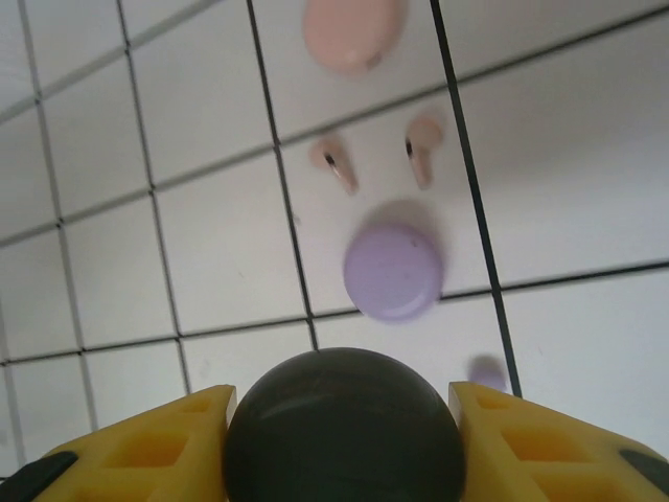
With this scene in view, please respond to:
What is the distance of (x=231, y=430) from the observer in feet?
0.266

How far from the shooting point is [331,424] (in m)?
0.075

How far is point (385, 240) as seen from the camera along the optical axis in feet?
0.631

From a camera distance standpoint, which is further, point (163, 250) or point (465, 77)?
point (163, 250)

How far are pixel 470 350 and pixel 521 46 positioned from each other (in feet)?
0.465

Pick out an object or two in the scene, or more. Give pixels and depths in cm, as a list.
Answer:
- black case (343, 448): 7.4 cm

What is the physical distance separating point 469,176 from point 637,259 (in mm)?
77

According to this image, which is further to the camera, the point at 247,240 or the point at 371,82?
the point at 247,240

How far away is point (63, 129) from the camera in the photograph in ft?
1.015

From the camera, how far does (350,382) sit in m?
0.078

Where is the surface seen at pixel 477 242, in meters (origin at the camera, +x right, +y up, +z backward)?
(0.068, 0.006, -0.195)

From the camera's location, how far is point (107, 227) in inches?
11.61

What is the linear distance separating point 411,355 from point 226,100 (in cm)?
18.2

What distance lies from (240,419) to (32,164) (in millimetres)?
348

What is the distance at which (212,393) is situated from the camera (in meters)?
0.085

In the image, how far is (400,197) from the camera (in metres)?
0.208

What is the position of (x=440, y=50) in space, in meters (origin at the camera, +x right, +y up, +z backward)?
(0.051, 0.099, -0.198)

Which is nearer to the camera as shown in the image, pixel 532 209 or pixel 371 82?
pixel 532 209
